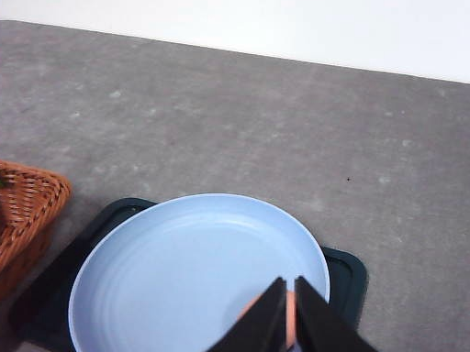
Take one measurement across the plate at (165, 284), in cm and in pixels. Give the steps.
True size ≈ 19.8 cm
Opposite edges: (73, 344), (298, 221)
Size in pixels = √((298 − 73)² + (344 − 221)²) = 256 px
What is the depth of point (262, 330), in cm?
8.9
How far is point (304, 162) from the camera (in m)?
0.50
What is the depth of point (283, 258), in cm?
37.3
